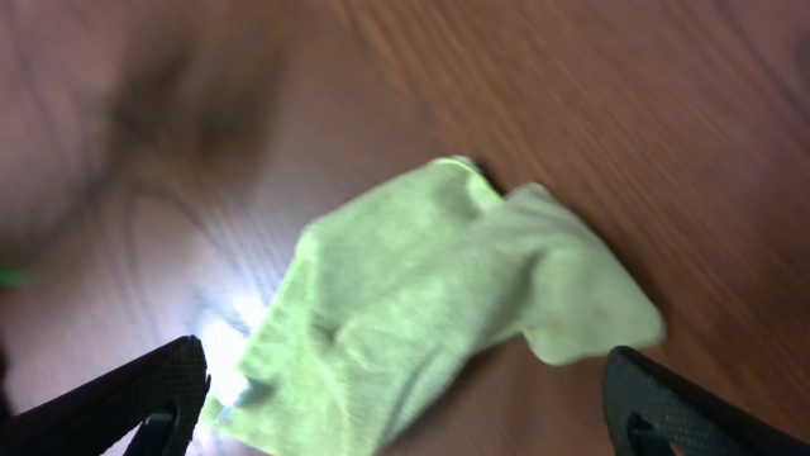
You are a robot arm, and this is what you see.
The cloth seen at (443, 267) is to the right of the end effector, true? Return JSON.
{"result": true}
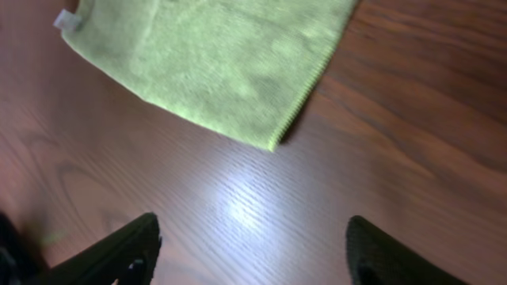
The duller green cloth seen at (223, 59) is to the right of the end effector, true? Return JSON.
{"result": false}
